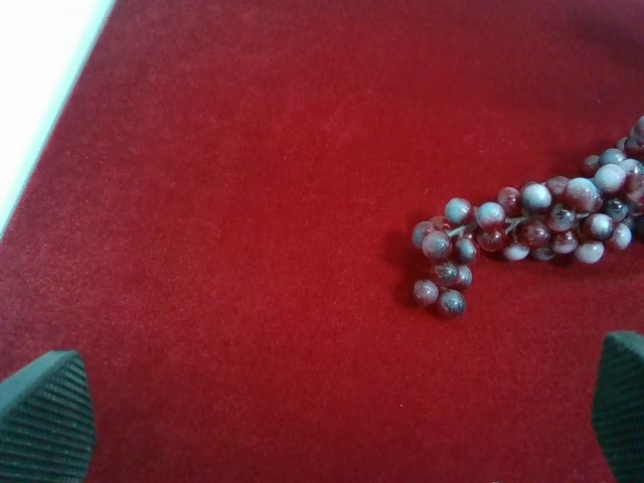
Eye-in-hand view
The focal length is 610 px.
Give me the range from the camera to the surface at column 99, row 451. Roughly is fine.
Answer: 14 in
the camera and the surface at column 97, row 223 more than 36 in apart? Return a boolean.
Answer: false
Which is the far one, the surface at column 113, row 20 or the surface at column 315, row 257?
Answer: the surface at column 113, row 20
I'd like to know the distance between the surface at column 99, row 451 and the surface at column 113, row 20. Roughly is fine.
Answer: 15 in
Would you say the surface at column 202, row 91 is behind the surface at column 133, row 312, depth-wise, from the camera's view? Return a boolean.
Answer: true
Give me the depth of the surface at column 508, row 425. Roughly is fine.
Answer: 14 in
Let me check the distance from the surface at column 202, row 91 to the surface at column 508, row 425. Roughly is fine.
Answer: 14 in
